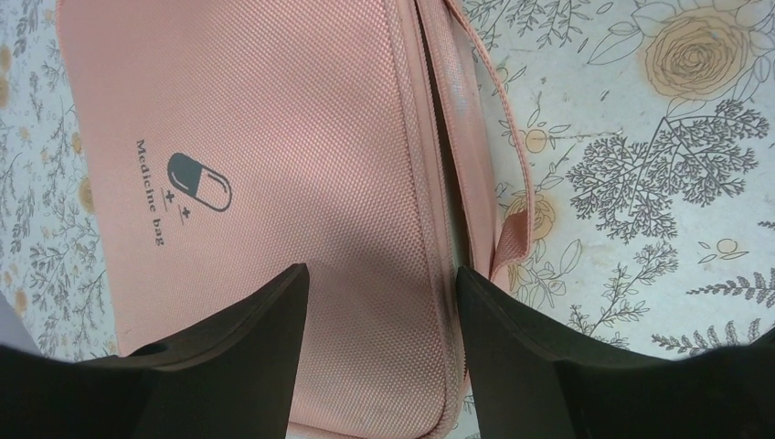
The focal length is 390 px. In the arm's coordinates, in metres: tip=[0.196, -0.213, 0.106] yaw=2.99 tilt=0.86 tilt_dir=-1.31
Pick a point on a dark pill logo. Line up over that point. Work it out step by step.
Dark pill logo: pixel (195, 178)
Going straight down, the gripper lands at: (383, 273)
Error right in the picture ≈ -0.091 m
Error up in the picture ≈ 0.036 m
Picture right, in the arm's axes = (cos(yaw), sin(yaw)) = (cos(2.99), sin(2.99)) = (-0.989, 0.151)
Picture up, in the arm's axes = (-sin(yaw), cos(yaw)) = (-0.151, -0.989)
Move = error right × picture right + error up × picture up = -0.091 × (-0.989, 0.151) + 0.036 × (-0.151, -0.989) = (0.085, -0.049) m
New position = tip + move = (0.196, -0.213) + (0.085, -0.049) = (0.281, -0.262) m
Length of the move = √(0.085² + (-0.049)²) = 0.098 m
Lined up already (within 0.02 m)? 0.098 ≥ 0.02, so no
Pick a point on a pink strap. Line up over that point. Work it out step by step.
Pink strap: pixel (514, 241)
Going straight down, the gripper lands at: (383, 273)
Error right in the picture ≈ 0.038 m
Error up in the picture ≈ 0.004 m
Picture right, in the arm's axes = (cos(yaw), sin(yaw)) = (cos(2.99), sin(2.99)) = (-0.989, 0.151)
Picture up, in the arm's axes = (-sin(yaw), cos(yaw)) = (-0.151, -0.989)
Move = error right × picture right + error up × picture up = 0.038 × (-0.989, 0.151) + 0.004 × (-0.151, -0.989) = (-0.038, 0.002) m
New position = tip + move = (0.196, -0.213) + (-0.038, 0.002) = (0.158, -0.211) m
Length of the move = √((-0.038)² + 0.002²) = 0.038 m
Lined up already (within 0.02 m)? 0.038 ≥ 0.02, so no
